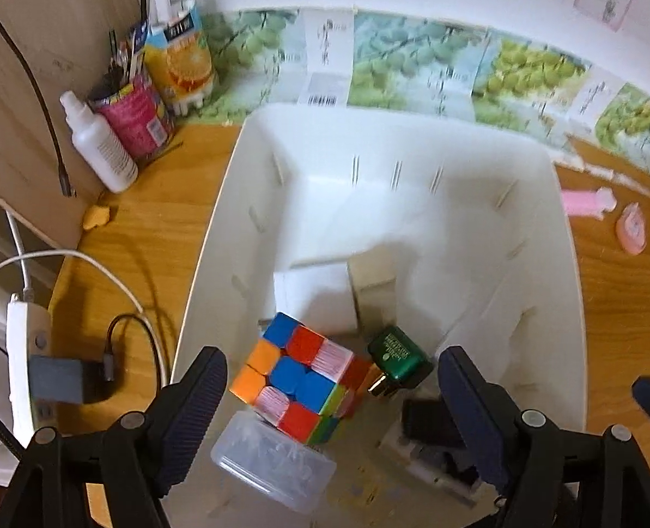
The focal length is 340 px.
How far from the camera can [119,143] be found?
0.953 ft

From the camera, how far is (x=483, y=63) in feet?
1.06

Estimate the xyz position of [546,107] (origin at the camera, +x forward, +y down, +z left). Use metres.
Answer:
(0.351, -0.217, -0.306)

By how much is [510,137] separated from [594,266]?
0.575ft

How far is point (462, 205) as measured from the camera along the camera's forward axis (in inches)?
11.68

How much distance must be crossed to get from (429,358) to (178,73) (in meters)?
0.38

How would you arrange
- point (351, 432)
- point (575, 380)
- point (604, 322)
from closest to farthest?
1. point (575, 380)
2. point (351, 432)
3. point (604, 322)

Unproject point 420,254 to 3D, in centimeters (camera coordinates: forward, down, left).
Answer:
(27.9, -0.8, -8.2)

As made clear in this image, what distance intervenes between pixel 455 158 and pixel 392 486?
0.879ft

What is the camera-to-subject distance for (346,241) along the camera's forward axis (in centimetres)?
28.6

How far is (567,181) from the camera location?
31.1 cm

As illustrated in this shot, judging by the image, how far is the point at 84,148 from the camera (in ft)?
0.83

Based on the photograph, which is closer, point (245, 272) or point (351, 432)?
point (351, 432)

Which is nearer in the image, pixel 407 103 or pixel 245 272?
pixel 245 272

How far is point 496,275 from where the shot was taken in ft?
0.88

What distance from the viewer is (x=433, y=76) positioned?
35.9 cm

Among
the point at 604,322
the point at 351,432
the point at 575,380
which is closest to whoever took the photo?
the point at 575,380

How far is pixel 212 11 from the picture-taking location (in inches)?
12.02

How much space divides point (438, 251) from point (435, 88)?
0.769 ft

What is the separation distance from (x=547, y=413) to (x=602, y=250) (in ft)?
0.70

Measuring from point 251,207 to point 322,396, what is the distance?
0.529 ft

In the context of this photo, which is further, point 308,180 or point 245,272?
point 308,180

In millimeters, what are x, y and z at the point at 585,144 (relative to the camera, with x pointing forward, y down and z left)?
(337, -166, -359)
